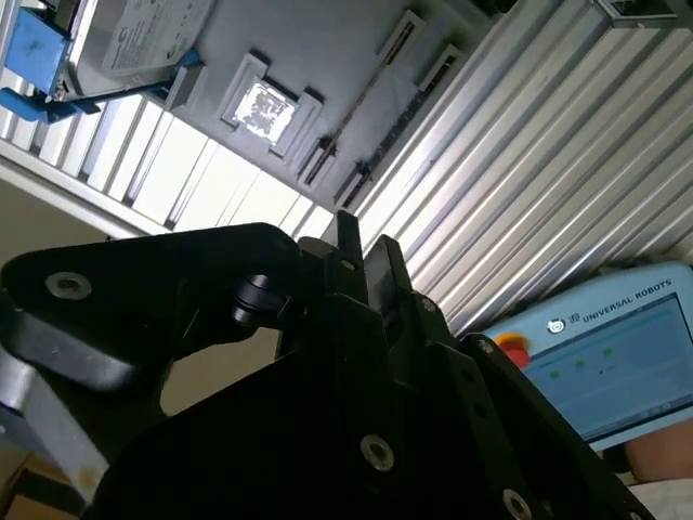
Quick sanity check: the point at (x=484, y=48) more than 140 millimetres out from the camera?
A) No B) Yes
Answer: B
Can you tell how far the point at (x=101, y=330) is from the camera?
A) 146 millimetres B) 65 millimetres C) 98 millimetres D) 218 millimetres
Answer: B
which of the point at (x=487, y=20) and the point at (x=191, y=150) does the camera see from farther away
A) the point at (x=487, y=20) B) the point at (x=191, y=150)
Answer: B
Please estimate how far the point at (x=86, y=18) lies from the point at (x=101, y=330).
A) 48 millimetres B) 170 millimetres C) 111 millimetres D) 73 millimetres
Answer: B
